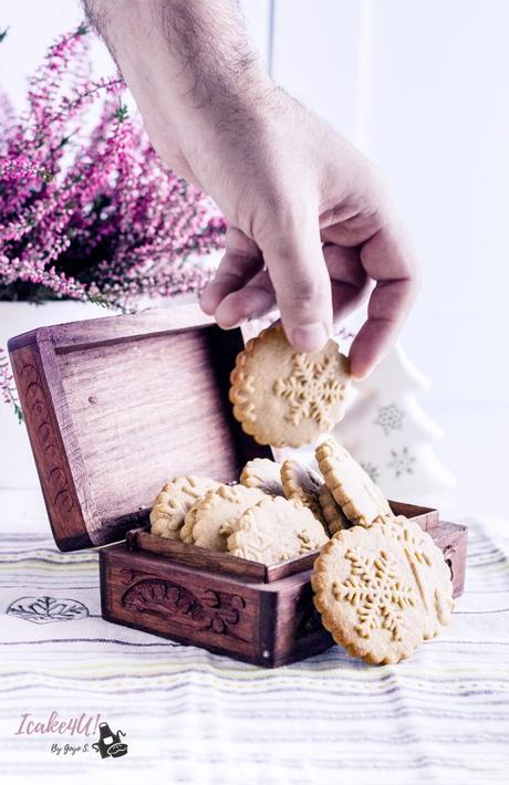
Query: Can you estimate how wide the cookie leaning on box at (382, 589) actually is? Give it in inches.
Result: In reality, the cookie leaning on box at (382, 589) is 2.4 inches wide.
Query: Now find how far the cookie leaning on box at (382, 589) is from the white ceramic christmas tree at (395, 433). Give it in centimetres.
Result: As the crow flies, the white ceramic christmas tree at (395, 433) to the cookie leaning on box at (382, 589) is 26.6 centimetres.
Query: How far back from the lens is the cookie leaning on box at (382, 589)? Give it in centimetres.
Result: Measured from the camera, the cookie leaning on box at (382, 589) is 61.8 centimetres away.
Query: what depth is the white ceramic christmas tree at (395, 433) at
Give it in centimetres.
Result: The depth of the white ceramic christmas tree at (395, 433) is 87.5 centimetres.
